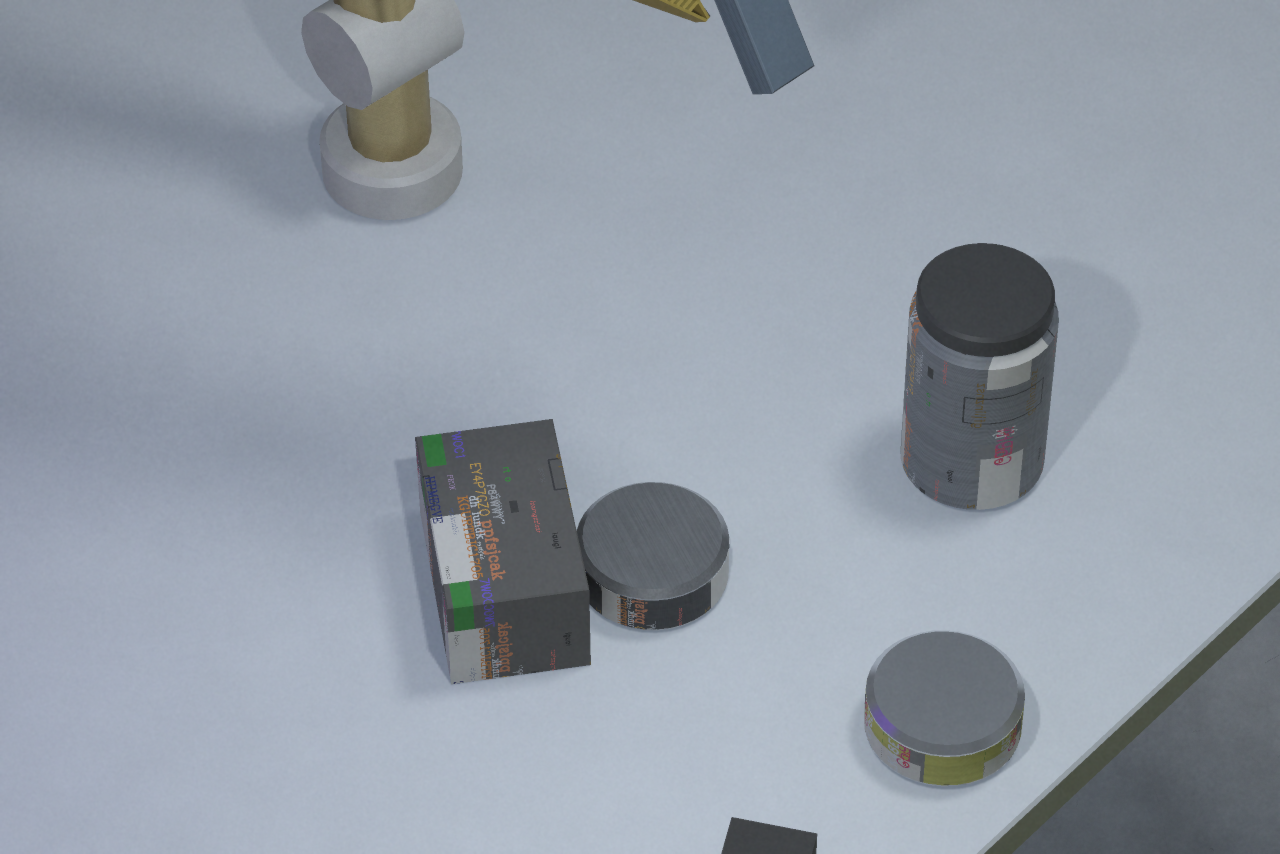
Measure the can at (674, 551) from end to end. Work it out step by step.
True span ≈ 8.0 cm
Edges: (585, 568), (728, 542)
Apparent span = √((728 − 585)² + (568 − 542)²) = 145 px
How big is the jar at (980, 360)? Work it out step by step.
True span ≈ 15.6 cm
Edges: (970, 509), (989, 243)
Apparent span = √((989 − 970)² + (509 − 243)²) = 267 px
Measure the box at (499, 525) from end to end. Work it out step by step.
True span ≈ 13.9 cm
Edges: (482, 428), (526, 673)
Apparent span = √((526 − 482)² + (673 − 428)²) = 249 px
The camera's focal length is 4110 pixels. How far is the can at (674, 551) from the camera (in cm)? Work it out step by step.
Depth = focal length × true span / apparent span = 4110 × 8.0 / 145 = 226.8 cm
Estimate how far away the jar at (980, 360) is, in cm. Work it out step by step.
Depth = focal length × true span / apparent span = 4110 × 15.6 / 267 = 240.1 cm
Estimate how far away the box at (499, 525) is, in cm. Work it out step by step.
Depth = focal length × true span / apparent span = 4110 × 13.9 / 249 = 229.4 cm
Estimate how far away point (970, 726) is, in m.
2.18
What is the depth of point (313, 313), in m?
2.43
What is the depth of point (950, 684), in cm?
219.4
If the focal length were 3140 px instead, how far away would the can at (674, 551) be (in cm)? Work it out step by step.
Depth = focal length × true span / apparent span = 3140 × 8.0 / 145 = 173.2 cm
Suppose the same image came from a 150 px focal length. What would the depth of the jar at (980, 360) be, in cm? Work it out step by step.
Depth = focal length × true span / apparent span = 150 × 15.6 / 267 = 8.8 cm
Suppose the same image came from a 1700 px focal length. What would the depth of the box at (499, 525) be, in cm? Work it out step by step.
Depth = focal length × true span / apparent span = 1700 × 13.9 / 249 = 94.9 cm
